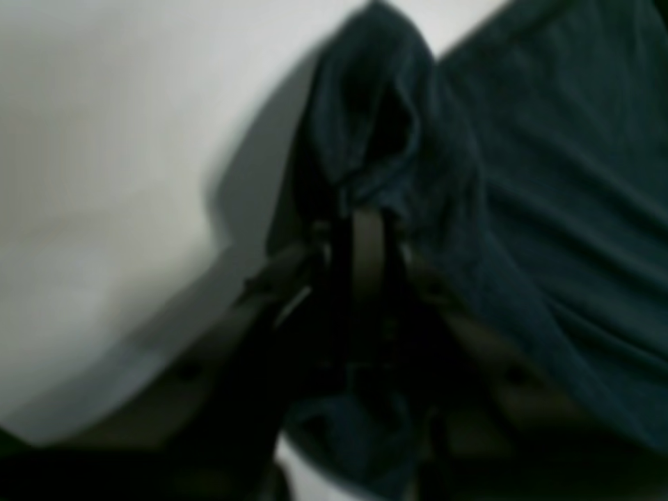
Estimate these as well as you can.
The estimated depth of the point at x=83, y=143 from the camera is 11 centimeters.
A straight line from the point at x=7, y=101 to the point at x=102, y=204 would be 4 centimeters long.
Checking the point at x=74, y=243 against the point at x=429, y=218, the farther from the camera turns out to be the point at x=429, y=218.
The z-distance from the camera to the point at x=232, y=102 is 13 centimeters.
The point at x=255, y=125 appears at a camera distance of 13 centimeters.
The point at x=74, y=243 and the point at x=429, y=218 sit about 12 centimeters from each other.
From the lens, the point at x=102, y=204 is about 11 centimeters away.
